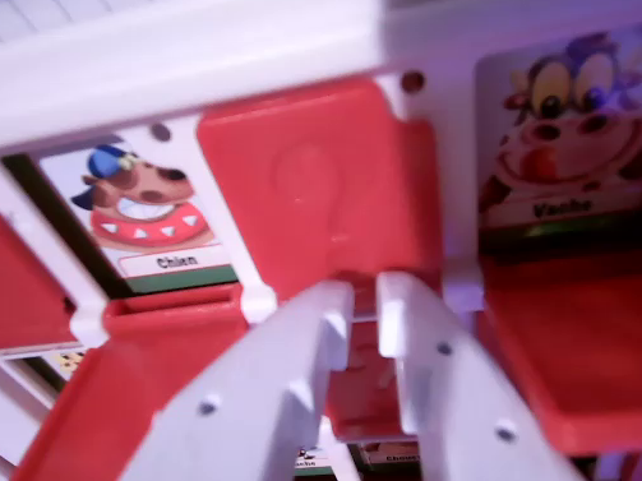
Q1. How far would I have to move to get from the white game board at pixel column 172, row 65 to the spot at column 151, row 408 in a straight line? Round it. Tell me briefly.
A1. Close to 2 in.

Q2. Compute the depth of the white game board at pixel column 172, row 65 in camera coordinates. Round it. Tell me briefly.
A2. 2 in from the camera.

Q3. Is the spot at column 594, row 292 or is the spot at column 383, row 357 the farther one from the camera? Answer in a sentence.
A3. The spot at column 383, row 357 is further away.

